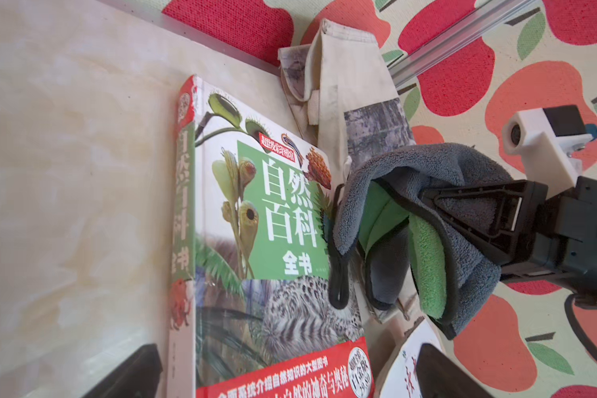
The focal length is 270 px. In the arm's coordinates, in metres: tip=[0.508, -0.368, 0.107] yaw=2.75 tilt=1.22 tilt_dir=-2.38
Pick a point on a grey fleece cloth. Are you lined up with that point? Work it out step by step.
Grey fleece cloth: at (418, 167)
Spot straight below the gripper: (189, 363)
Error right in the image ≈ 0.118 m
Error up in the image ≈ 0.132 m
Image right, in the arm's axes = (cos(yaw), sin(yaw)) = (cos(2.75), sin(2.75)) = (-0.924, 0.382)
Image up, in the arm's axes = (-sin(yaw), cos(yaw)) = (-0.382, -0.924)
Move = error right × image right + error up × image up = 0.118 × (-0.924, 0.382) + 0.132 × (-0.382, -0.924) = (-0.159, -0.077) m
New position = tip + move = (0.508, -0.368) + (-0.159, -0.077) = (0.349, -0.445) m
Distance to move = √((-0.159)² + (-0.077)²) = 0.177 m
Lined up (within 0.02 m)? 0.177 ≥ 0.02, so no
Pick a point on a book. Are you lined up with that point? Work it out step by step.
Book: at (270, 373)
Spot straight below the gripper: (189, 363)
Error right in the image ≈ 0.053 m
Error up in the image ≈ -0.003 m
Image right, in the arm's axes = (cos(yaw), sin(yaw)) = (cos(2.75), sin(2.75)) = (-0.924, 0.382)
Image up, in the arm's axes = (-sin(yaw), cos(yaw)) = (-0.382, -0.924)
Move = error right × image right + error up × image up = 0.053 × (-0.924, 0.382) + (-0.003) × (-0.382, -0.924) = (-0.048, 0.023) m
New position = tip + move = (0.508, -0.368) + (-0.048, 0.023) = (0.460, -0.345) m
Distance to move = √((-0.048)² + 0.023²) = 0.053 m
Lined up (within 0.02 m)? 0.053 ≥ 0.02, so no
